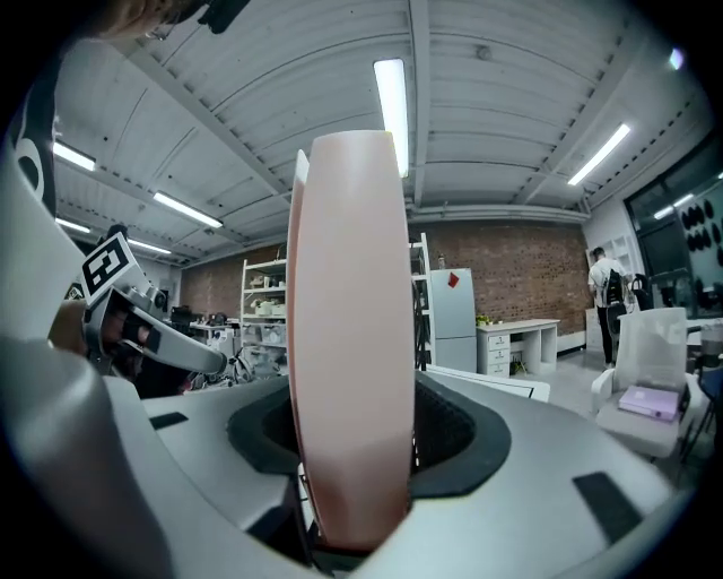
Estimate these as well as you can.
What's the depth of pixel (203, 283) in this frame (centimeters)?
399.9
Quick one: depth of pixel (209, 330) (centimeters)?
288.2
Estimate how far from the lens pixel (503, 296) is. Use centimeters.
239.2
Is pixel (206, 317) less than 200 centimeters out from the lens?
no
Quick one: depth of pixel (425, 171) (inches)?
82.9
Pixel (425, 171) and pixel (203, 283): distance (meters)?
6.149
